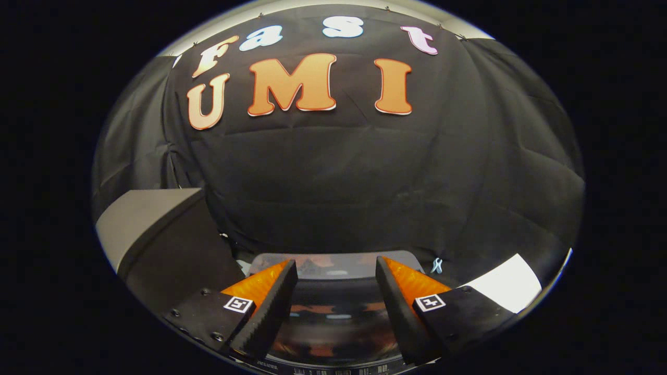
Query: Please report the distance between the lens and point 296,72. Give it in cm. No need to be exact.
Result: About 52 centimeters.
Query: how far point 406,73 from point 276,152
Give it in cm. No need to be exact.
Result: About 71 centimeters.
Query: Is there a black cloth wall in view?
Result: Yes.
